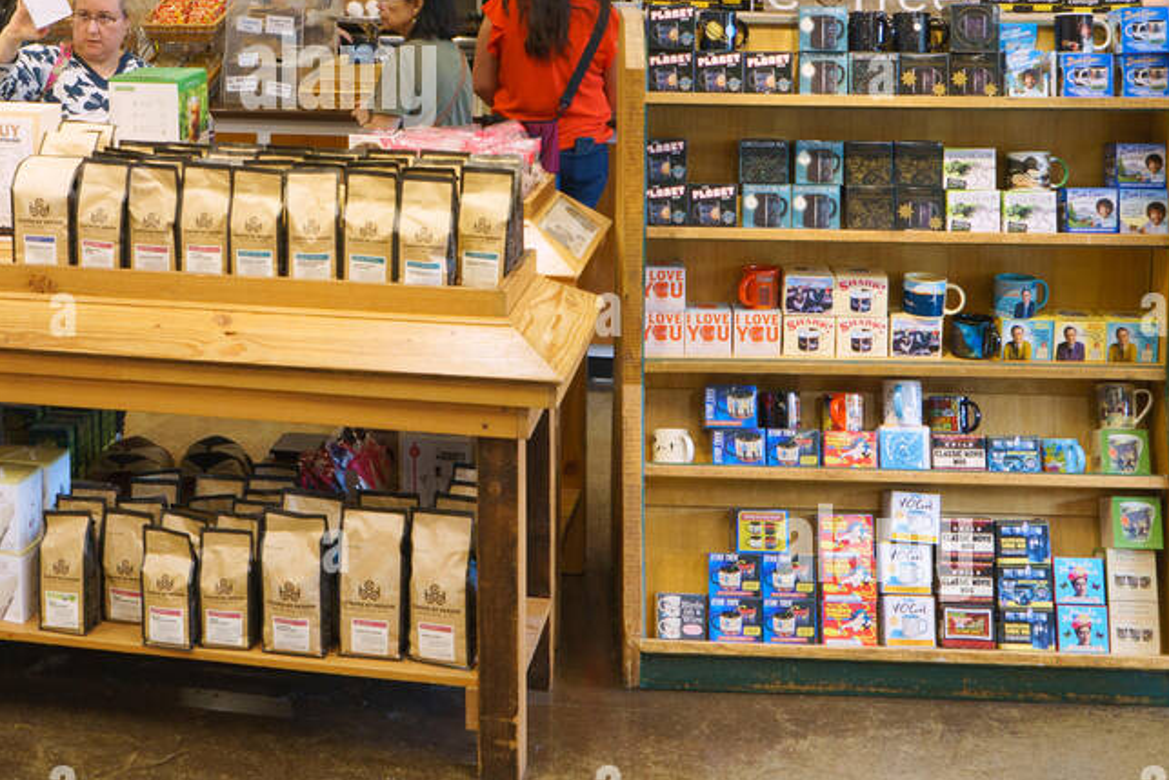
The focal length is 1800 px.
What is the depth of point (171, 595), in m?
3.779
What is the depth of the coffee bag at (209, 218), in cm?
374.6
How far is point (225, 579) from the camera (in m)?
3.762
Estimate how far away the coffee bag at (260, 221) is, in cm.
370.7
